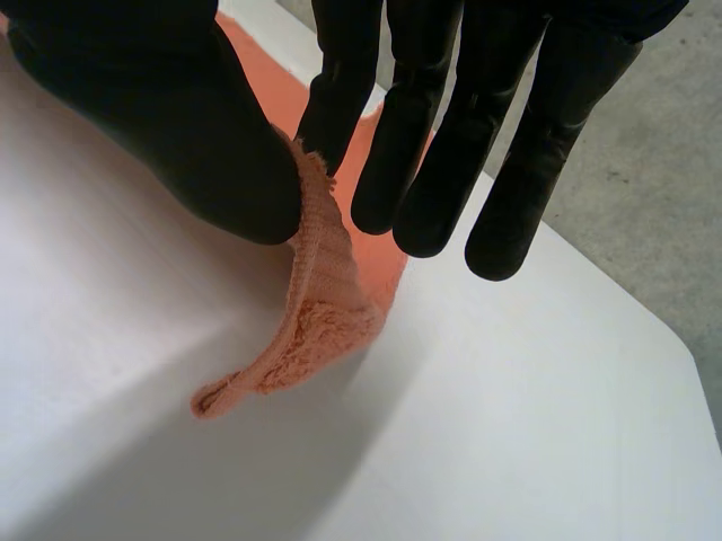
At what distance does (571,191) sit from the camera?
0.629 metres

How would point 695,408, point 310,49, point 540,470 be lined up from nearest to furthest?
point 540,470 < point 695,408 < point 310,49

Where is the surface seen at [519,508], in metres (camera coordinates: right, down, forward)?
(0.091, 0.135, 0.246)

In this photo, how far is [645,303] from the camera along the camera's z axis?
0.629 metres

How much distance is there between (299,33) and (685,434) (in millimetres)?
710

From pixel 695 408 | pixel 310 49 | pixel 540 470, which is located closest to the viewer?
pixel 540 470

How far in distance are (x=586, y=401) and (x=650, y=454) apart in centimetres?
6.6

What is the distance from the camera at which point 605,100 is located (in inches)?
22.56

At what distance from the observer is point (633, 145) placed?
57.5 cm

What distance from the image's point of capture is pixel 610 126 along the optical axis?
58.0cm

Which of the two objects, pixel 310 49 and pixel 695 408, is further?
pixel 310 49

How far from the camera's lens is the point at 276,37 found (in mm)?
609

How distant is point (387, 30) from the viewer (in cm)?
67.7

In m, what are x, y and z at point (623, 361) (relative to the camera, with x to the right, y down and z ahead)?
(0.277, 0.098, 0.459)

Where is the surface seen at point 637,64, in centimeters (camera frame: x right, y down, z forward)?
(34.8, -25.0, 54.4)

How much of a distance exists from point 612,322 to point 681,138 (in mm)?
251

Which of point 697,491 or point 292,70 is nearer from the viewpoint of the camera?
point 697,491

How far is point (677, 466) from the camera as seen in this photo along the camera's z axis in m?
0.369

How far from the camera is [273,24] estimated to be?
2.135 ft

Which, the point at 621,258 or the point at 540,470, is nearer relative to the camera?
the point at 540,470

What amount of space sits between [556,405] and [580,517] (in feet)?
0.288

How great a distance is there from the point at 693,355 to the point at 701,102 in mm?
342
